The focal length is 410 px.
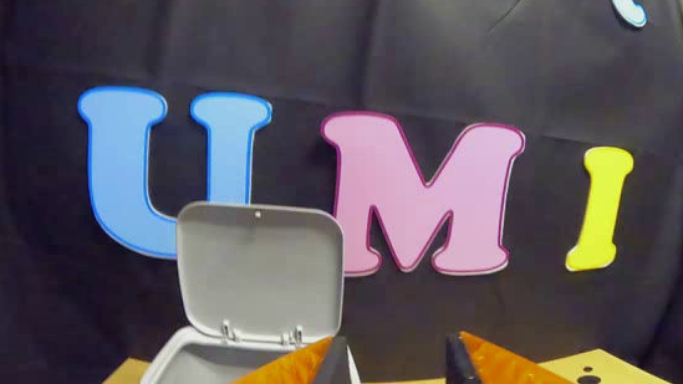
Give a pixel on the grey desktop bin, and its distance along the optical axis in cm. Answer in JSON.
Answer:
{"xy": [190, 373], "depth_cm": 44.8}

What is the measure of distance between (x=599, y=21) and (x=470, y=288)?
2.282 ft

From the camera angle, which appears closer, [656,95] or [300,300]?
[300,300]

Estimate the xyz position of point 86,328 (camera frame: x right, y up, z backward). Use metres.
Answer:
(-0.559, -0.350, -0.685)

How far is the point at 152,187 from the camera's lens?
2.045 feet

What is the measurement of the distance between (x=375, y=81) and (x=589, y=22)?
0.50 meters

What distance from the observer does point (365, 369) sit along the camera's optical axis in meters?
0.75

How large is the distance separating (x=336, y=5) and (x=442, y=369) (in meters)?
0.84

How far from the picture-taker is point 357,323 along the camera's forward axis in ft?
2.35

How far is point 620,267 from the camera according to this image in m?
0.74

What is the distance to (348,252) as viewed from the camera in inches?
26.72

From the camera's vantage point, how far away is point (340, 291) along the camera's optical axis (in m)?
0.49

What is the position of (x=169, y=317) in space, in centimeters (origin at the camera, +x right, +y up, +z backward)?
(-33.4, -27.9, -68.4)

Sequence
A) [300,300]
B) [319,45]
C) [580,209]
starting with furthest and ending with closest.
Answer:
[580,209] > [319,45] > [300,300]

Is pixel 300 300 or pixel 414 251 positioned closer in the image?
pixel 300 300

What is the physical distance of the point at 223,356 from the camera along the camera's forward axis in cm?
47.0

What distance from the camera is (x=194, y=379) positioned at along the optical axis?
1.480ft

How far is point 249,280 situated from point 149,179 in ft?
0.96
